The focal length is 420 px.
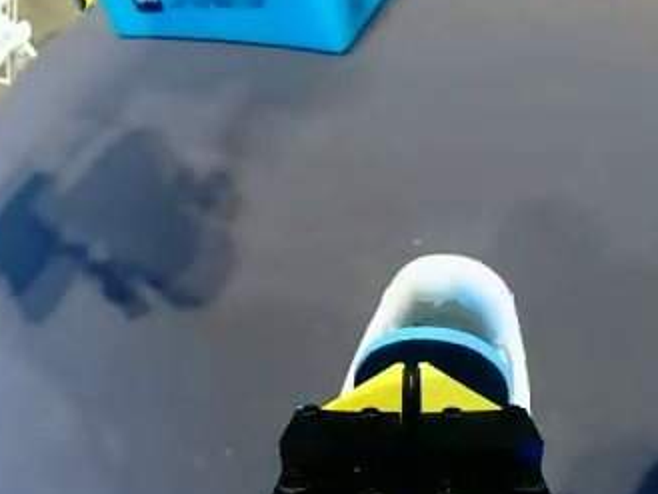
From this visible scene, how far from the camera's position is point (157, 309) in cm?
28.8

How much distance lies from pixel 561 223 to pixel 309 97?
236 mm

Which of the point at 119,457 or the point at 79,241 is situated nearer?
the point at 119,457

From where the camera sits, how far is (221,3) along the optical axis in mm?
375

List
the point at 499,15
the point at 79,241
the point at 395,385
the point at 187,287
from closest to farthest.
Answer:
1. the point at 395,385
2. the point at 187,287
3. the point at 79,241
4. the point at 499,15

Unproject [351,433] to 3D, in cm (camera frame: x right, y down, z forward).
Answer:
(0.3, 3.9, 8.2)

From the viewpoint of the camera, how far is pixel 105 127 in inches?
15.68

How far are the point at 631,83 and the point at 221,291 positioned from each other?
410 mm

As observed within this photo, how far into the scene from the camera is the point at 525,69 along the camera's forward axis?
0.334 metres

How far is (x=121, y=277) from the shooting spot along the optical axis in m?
0.307

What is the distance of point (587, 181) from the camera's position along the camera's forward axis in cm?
27.1

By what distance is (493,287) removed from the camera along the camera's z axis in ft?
0.436

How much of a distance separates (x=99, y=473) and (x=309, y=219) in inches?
9.77

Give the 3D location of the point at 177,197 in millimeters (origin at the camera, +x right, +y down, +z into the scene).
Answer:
(-127, -38, 332)

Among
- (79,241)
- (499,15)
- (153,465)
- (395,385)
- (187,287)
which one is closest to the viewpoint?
(395,385)

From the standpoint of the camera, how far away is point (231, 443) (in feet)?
0.779

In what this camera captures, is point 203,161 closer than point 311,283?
No

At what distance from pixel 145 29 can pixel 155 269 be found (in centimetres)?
34.5

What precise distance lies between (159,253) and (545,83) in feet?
1.179

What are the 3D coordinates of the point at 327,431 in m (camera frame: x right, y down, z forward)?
(-0.002, 0.039, 0.083)

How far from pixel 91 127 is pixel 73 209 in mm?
110

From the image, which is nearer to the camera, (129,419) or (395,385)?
(395,385)

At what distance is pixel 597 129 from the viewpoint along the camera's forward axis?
291 millimetres
